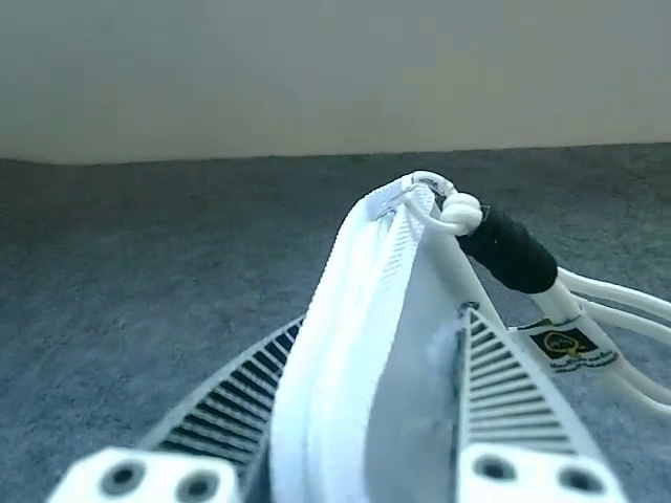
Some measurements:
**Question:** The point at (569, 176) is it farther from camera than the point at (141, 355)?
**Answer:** yep

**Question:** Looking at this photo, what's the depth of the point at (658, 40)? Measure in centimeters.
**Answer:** The camera is 45.7 centimeters from the point at (658, 40).

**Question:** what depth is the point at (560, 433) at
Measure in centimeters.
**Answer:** It's about 8.3 centimeters away.

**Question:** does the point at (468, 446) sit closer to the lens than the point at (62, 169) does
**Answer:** yep

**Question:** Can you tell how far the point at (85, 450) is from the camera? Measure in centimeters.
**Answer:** About 28.9 centimeters.

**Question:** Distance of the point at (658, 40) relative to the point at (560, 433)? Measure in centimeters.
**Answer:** They're about 52.1 centimeters apart.

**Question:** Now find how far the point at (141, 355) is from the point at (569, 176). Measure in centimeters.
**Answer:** Looks like 39.9 centimeters.

